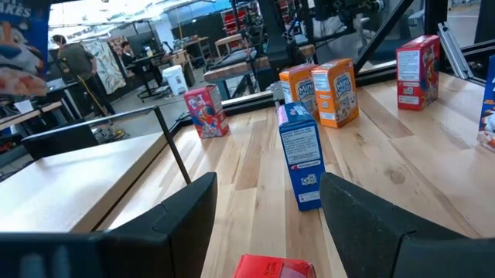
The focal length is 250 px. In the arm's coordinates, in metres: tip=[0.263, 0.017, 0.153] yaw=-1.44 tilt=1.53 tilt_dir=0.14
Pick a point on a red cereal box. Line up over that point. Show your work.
Red cereal box: pixel (258, 266)
Where the gripper would land: (292, 253)
Offset right in the picture ≈ -0.018 m
Offset up in the picture ≈ -0.005 m
Picture right, in the arm's axes = (cos(yaw), sin(yaw)) = (cos(-1.44), sin(-1.44)) = (0.130, -0.991)
Picture up, in the arm's axes = (-sin(yaw), cos(yaw)) = (0.991, 0.130)
Move = offset right × picture right + offset up × picture up = -0.018 × (0.130, -0.991) + (-0.005) × (0.991, 0.130) = (-0.007, 0.017) m
New position = tip + move = (0.263, 0.017) + (-0.007, 0.017) = (0.256, 0.034) m
Length of the move = √((-0.007)² + 0.017²) = 0.018 m
Lined up already (within 0.02 m)? 0.018 < 0.02, so yes
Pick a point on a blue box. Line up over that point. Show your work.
Blue box: pixel (298, 127)
Where the gripper would land: (292, 253)
Offset right in the picture ≈ 0.032 m
Offset up in the picture ≈ 0.165 m
Picture right, in the arm's axes = (cos(yaw), sin(yaw)) = (cos(-1.44), sin(-1.44)) = (0.130, -0.991)
Picture up, in the arm's axes = (-sin(yaw), cos(yaw)) = (0.991, 0.130)
Move = offset right × picture right + offset up × picture up = 0.032 × (0.130, -0.991) + 0.165 × (0.991, 0.130) = (0.168, -0.010) m
New position = tip + move = (0.263, 0.017) + (0.168, -0.010) = (0.431, 0.007) m
Length of the move = √(0.168² + (-0.010)²) = 0.168 m
Lined up already (within 0.02 m)? 0.168 ≥ 0.02, so no
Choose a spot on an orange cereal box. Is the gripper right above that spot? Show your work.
Orange cereal box: pixel (334, 80)
Where the gripper would land: (292, 253)
Offset right in the picture ≈ 0.138 m
Offset up in the picture ≈ 0.385 m
Picture right, in the arm's axes = (cos(yaw), sin(yaw)) = (cos(-1.44), sin(-1.44)) = (0.130, -0.991)
Picture up, in the arm's axes = (-sin(yaw), cos(yaw)) = (0.991, 0.130)
Move = offset right × picture right + offset up × picture up = 0.138 × (0.130, -0.991) + 0.385 × (0.991, 0.130) = (0.399, -0.087) m
New position = tip + move = (0.263, 0.017) + (0.399, -0.087) = (0.662, -0.070) m
Length of the move = √(0.399² + (-0.087)²) = 0.408 m
Lined up (within 0.02 m)? 0.408 ≥ 0.02, so no
